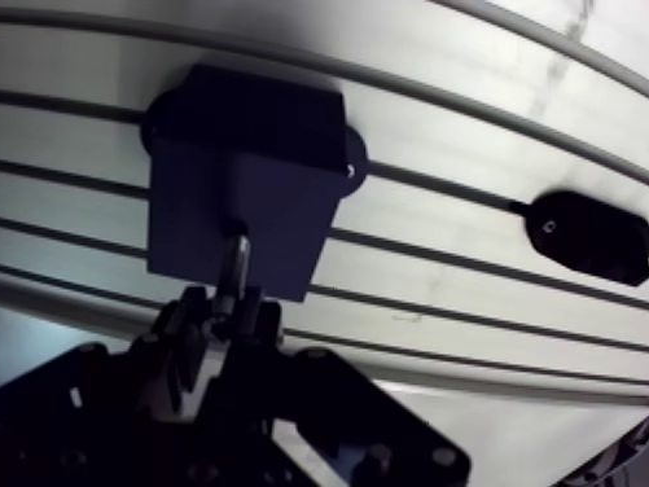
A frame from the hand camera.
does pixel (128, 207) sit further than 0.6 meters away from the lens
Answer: no
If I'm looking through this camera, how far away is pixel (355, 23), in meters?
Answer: 0.209 meters
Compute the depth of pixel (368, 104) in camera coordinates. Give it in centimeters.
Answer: 23.8 centimeters
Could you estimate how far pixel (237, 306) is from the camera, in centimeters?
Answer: 16.8 centimeters
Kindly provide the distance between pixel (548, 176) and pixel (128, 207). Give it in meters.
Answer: 0.246 meters
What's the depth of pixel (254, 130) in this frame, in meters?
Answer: 0.189 meters
